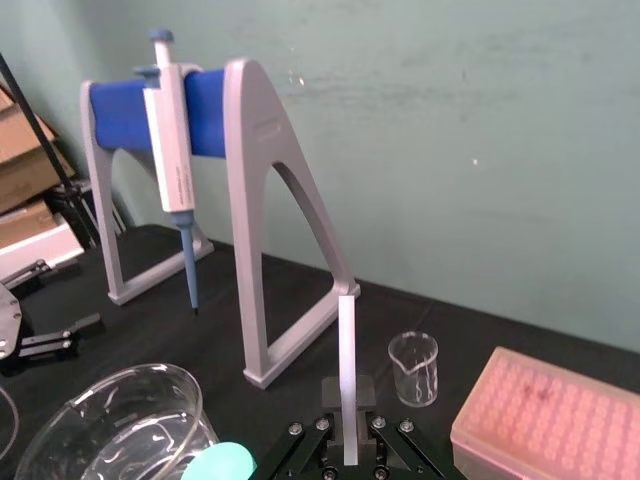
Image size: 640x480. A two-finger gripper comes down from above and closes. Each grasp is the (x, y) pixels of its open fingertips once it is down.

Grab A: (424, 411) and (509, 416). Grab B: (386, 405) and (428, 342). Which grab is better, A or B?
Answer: B

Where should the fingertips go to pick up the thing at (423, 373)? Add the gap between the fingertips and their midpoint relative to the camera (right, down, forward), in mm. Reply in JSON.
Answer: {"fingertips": [[378, 375], [451, 374]], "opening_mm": 60, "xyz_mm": [76, 108, 330]}

